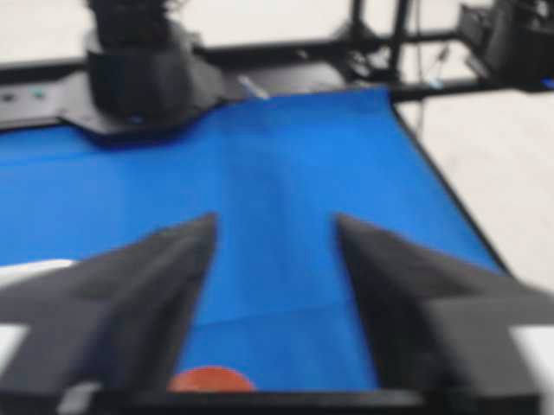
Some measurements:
Between the spot at (111, 328) and the point near (211, 379), which is further from where the shot was taken?
Answer: The point near (211, 379)
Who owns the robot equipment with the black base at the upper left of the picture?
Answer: The owner of that equipment cannot be determined from the photo.
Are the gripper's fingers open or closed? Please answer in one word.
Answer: Open
Order the spot at (233, 126) and the spot at (477, 234) by distance to the camera: which is closest?
Answer: The spot at (477, 234)
Which object lies further away from the lens, the spot at (260, 237) or the spot at (27, 399)?
Answer: The spot at (260, 237)
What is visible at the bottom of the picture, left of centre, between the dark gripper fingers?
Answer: A round, orange-red object
closer to camera: the spot at (106, 115) or the spot at (149, 275)?
Answer: The spot at (149, 275)
